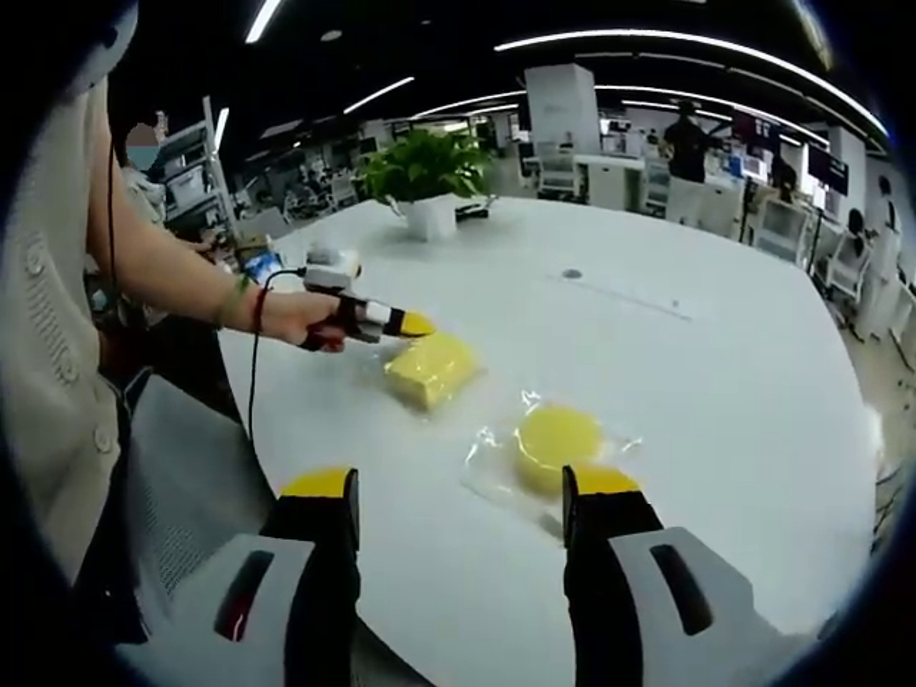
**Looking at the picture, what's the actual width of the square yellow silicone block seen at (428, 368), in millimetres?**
Looks like 96 mm.

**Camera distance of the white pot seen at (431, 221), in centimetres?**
Somewhere near 79.3 cm.

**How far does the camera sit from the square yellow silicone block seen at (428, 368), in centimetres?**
I'd estimate 34.4 cm.

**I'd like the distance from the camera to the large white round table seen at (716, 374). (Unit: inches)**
Approximately 11.6 in.

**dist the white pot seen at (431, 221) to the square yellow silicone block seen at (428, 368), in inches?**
Just about 22.7 in.

